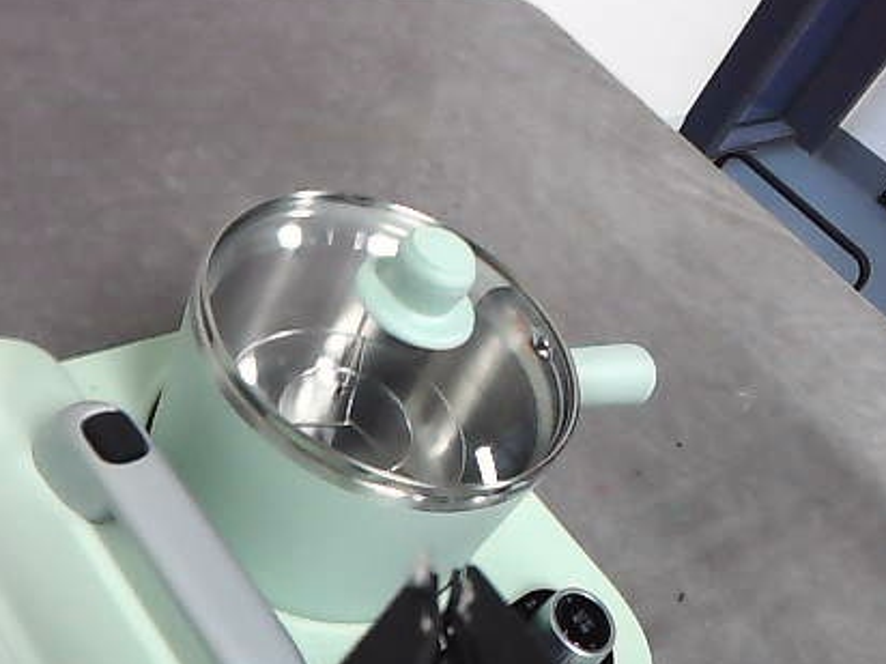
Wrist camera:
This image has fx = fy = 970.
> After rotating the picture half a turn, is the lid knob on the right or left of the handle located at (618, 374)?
right
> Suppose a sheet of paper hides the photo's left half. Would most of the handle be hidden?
no
